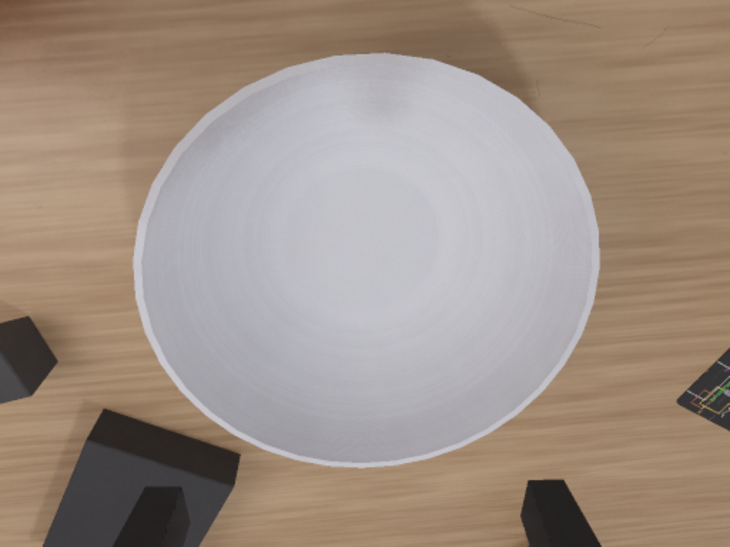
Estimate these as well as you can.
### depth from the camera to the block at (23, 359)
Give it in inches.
10.5 in.

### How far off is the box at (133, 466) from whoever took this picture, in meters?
0.294 m.

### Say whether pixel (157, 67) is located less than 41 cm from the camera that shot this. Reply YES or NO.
YES.

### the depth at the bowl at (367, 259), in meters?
0.270 m.

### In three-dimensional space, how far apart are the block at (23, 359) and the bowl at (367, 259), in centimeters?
17.7 cm.

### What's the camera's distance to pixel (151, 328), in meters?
0.215 m.

